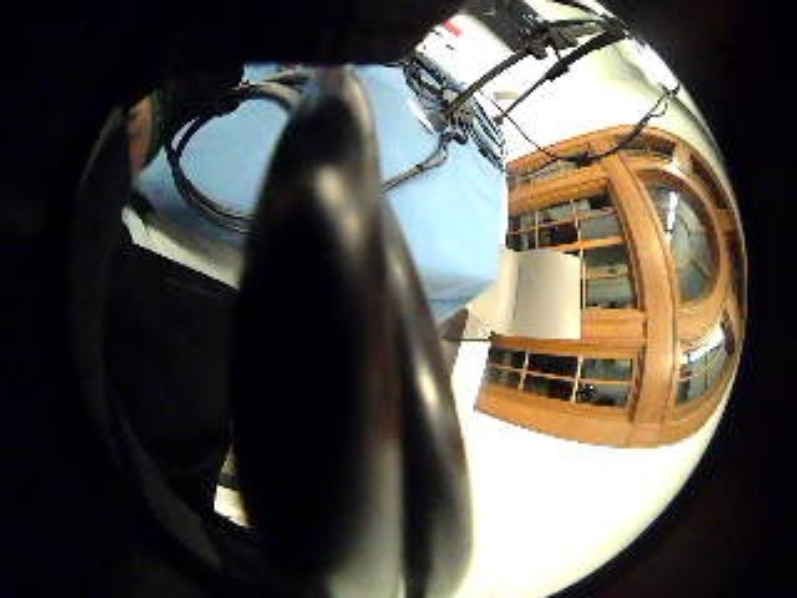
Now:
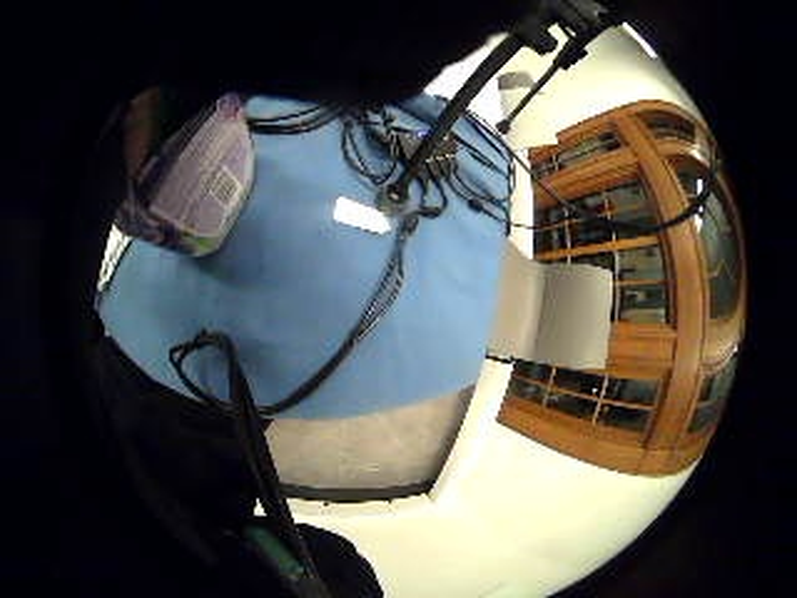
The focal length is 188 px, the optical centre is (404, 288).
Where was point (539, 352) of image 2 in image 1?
[517, 327]
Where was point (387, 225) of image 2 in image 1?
[433, 130]
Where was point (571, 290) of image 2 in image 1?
[544, 272]
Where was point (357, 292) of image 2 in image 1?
[419, 152]
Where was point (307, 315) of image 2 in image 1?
[383, 146]
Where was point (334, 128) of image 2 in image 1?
[400, 72]
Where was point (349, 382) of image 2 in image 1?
[408, 214]
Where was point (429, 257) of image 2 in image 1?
[460, 161]
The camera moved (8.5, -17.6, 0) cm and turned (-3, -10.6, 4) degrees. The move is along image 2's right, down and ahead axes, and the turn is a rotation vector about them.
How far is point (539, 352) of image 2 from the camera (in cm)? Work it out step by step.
Same point in image 1: (517, 327)
Lens distortion: too large to triangulate
Depth by eye ~ 68.1 cm
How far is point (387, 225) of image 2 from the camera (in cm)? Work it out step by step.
Same point in image 1: (433, 130)
Lens distortion: too large to triangulate
Depth by eye ~ 19.1 cm
